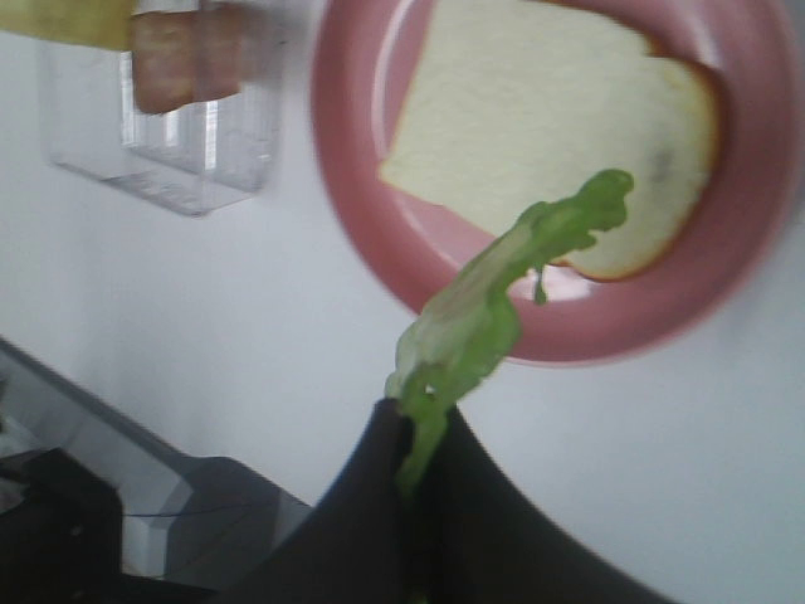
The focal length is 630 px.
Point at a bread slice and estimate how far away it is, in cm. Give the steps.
Location: (535, 95)
Edge pixels: (418, 67), (700, 191)
Size in pixels = √((700 - 418)² + (191 - 67)²) = 308 px
True size ≈ 12.9 cm
Distance = focal length × true size / size in pixels = 630 × 12.9 / 308 = 26.4 cm
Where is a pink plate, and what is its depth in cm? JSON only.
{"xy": [415, 244], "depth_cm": 31.8}
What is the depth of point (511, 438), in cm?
32.9
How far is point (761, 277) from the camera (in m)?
0.26
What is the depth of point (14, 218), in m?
0.52
